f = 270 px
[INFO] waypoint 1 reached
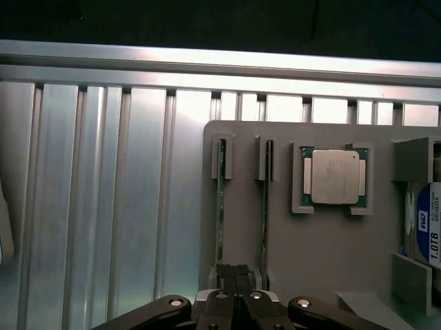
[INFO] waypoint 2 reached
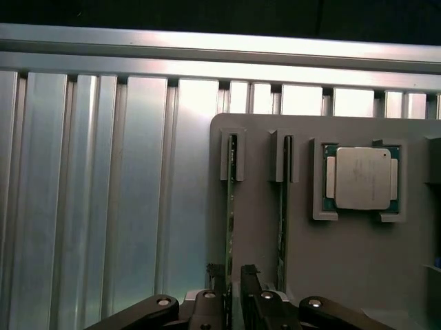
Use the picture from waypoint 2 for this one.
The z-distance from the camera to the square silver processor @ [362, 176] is 18.4 centimeters.
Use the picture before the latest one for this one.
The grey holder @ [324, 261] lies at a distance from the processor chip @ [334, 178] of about 7.1 centimeters.
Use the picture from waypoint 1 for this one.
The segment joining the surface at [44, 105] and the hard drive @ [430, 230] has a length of 32.6 centimeters.
